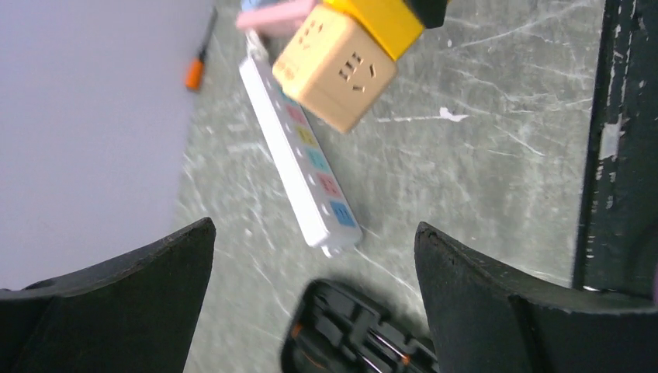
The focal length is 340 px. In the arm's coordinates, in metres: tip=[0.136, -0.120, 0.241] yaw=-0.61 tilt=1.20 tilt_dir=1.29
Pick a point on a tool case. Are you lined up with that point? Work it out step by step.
Tool case: pixel (346, 338)
Going straight down, the gripper lands at: (479, 243)
Error right in the image ~ -0.149 m
Error up in the image ~ -0.106 m
Image right, in the arm's axes = (cos(yaw), sin(yaw)) = (cos(-0.61), sin(-0.61)) = (0.820, -0.573)
Image up, in the arm's axes = (-sin(yaw), cos(yaw)) = (0.573, 0.820)
Move = error right * image right + error up * image up = -0.149 * (0.820, -0.573) + (-0.106) * (0.573, 0.820) = (-0.183, -0.002) m
Goal = tip + move = (0.136, -0.120) + (-0.183, -0.002) = (-0.047, -0.122) m
Distance to move = sqrt((-0.183)**2 + (-0.002)**2) = 0.183 m
Lined up (within 0.02 m)? 0.183 >= 0.02, so no
